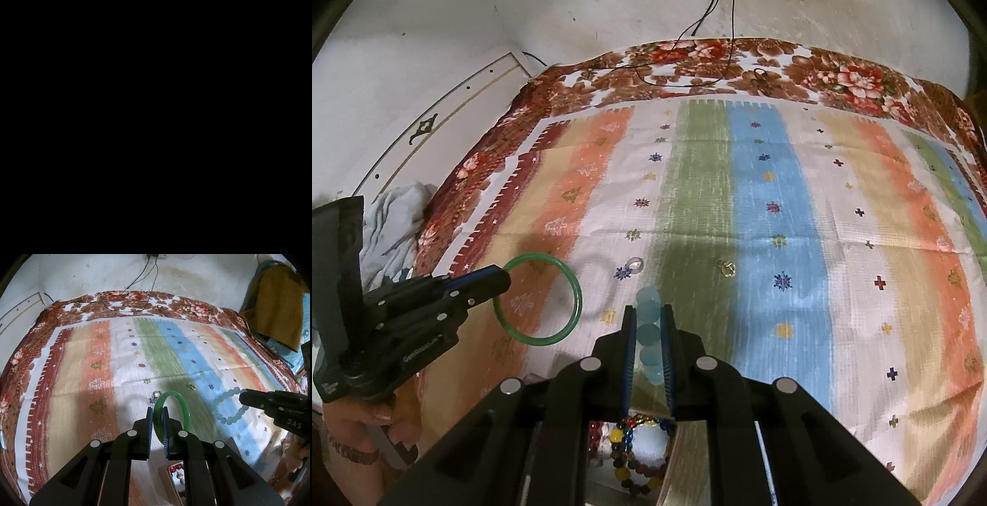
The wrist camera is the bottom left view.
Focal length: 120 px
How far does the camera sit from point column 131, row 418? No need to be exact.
10 in
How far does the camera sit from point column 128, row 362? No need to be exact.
14 in
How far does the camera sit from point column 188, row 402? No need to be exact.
12 in
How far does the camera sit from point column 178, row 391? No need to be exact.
12 in
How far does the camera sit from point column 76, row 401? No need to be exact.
9 in
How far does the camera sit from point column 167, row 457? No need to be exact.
3 in
